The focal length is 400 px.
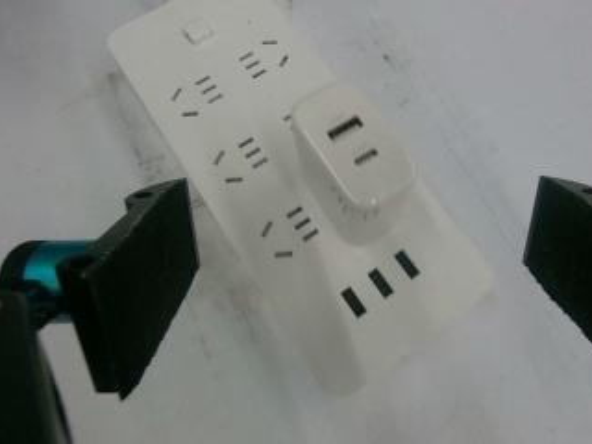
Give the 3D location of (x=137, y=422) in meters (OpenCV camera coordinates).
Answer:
(-0.071, 0.091, 0.188)

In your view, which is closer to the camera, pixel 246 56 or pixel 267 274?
pixel 267 274

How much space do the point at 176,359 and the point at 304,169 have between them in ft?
0.35

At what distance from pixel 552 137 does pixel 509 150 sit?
2.7 cm

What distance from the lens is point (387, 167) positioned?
0.424 ft

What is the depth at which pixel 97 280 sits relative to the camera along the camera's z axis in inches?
2.70

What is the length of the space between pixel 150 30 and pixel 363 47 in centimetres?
11.9

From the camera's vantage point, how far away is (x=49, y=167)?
230 mm

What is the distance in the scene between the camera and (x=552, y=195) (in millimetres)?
90

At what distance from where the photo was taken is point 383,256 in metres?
0.17

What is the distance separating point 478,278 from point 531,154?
94 mm

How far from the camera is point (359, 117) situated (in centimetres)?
13.5

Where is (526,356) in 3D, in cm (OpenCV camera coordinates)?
(10.9, 6.4, 18.2)

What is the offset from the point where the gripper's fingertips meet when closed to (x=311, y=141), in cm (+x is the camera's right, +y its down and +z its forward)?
(-1.3, -3.3, 2.4)

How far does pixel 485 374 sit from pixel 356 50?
19.2 centimetres

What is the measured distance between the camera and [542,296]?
0.19 meters

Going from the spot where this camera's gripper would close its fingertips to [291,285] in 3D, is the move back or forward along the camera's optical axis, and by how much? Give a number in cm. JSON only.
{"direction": "forward", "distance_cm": 6.0}

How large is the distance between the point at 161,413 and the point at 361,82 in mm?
201

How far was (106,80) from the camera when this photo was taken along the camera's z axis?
0.803 feet

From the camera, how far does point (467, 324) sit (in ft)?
0.62

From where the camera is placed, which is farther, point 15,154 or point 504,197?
point 15,154

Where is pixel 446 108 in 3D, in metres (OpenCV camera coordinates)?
(0.087, -0.065, 0.224)

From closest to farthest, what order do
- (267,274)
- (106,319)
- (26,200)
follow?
(106,319), (267,274), (26,200)

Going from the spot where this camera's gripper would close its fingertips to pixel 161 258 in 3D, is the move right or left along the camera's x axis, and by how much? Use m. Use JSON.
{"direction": "left", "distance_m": 0.047}

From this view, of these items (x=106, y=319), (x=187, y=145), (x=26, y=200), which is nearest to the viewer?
(x=106, y=319)

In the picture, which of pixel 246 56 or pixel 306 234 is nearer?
pixel 306 234

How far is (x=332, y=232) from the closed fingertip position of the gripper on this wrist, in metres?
0.07
